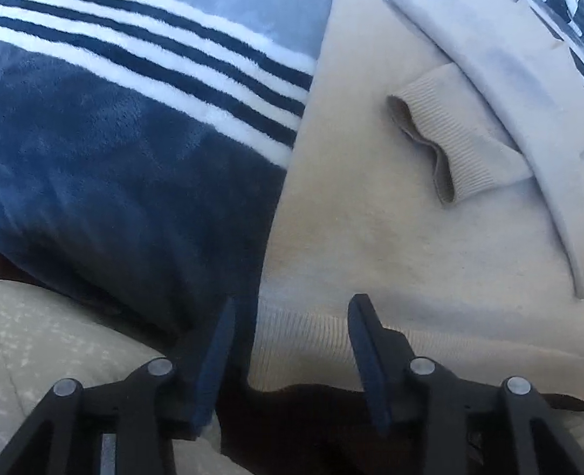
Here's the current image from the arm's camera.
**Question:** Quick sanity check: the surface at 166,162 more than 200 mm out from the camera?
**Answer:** nope

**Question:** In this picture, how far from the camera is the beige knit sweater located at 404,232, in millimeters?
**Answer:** 161

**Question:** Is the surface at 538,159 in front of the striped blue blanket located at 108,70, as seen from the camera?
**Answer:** nope

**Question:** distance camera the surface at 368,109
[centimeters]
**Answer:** 17.6

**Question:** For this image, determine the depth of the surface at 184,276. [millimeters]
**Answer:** 126

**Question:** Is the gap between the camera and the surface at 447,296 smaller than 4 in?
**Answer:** nope

